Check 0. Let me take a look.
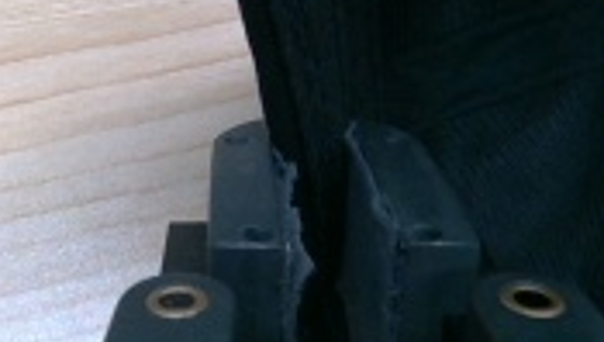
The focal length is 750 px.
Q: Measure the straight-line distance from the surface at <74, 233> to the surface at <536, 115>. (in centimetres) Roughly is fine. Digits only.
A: 11
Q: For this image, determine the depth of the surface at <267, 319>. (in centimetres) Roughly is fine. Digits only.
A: 8
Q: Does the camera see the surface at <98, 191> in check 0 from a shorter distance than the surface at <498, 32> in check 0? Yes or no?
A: yes
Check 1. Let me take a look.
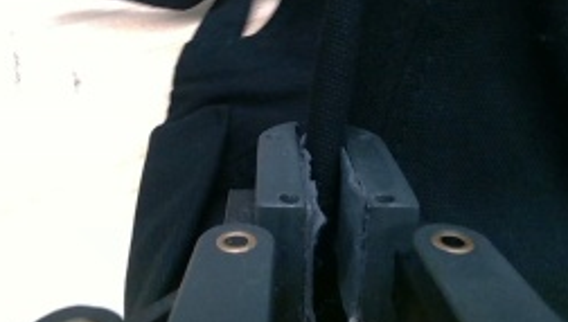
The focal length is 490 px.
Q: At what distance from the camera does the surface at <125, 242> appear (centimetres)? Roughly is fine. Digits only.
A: 15
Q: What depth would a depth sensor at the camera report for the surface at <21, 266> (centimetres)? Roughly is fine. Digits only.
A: 15
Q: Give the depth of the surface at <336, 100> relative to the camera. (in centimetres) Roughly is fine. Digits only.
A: 10
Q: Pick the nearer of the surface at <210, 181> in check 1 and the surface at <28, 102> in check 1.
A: surface at <210, 181> in check 1
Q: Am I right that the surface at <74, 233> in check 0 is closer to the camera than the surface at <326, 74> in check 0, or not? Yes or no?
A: no
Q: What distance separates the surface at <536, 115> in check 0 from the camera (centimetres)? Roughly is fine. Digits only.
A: 18
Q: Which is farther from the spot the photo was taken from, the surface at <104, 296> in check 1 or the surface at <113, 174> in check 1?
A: surface at <113, 174> in check 1
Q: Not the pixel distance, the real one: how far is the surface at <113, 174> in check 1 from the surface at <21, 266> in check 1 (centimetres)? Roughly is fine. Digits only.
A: 4
